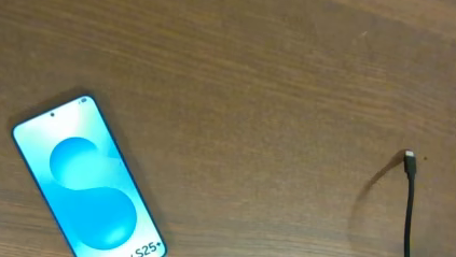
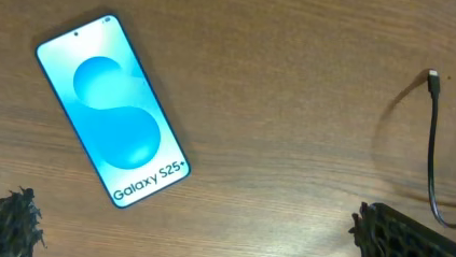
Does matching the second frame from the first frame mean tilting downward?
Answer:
yes
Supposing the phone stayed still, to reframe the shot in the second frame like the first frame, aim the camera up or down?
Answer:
up
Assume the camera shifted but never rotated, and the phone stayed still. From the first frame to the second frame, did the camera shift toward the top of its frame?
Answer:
no
